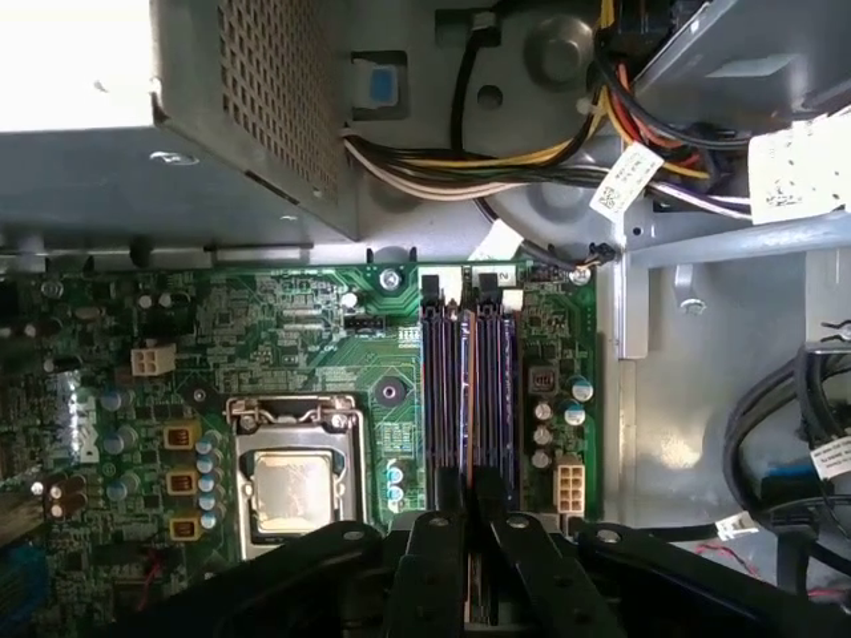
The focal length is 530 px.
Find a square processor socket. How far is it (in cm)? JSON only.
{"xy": [294, 481], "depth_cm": 20.4}
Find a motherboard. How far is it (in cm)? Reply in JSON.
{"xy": [196, 418], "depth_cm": 20.7}
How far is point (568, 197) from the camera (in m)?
0.210
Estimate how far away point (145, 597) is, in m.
0.213
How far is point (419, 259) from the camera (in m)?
0.210
